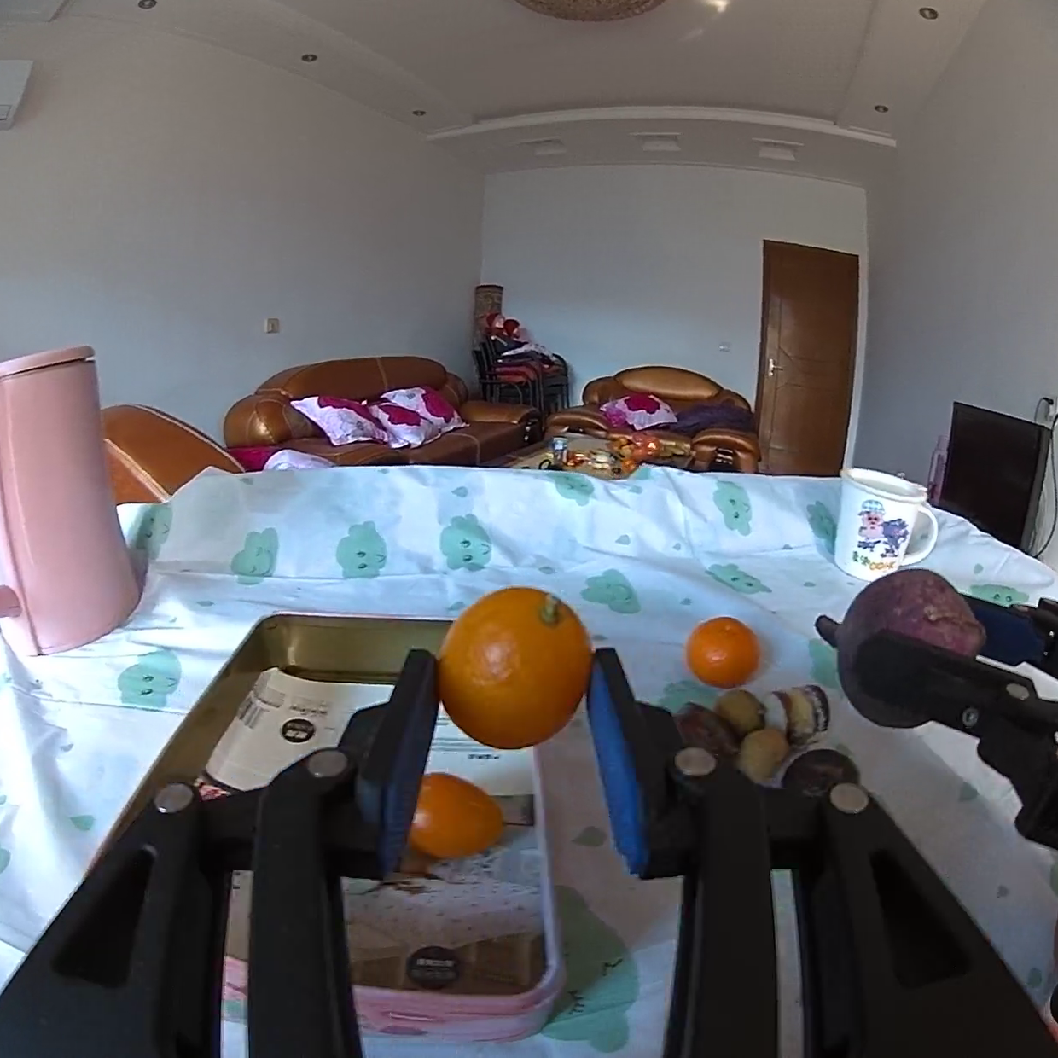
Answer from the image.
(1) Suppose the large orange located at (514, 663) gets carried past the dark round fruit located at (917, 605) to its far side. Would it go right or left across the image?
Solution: right
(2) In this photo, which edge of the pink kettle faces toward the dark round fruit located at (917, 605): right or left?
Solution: right
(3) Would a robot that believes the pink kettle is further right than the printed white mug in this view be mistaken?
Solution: yes
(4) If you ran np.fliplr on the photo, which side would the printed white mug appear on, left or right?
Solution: left
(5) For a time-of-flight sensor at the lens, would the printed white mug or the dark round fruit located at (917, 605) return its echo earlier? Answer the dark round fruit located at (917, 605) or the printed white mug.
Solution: the dark round fruit
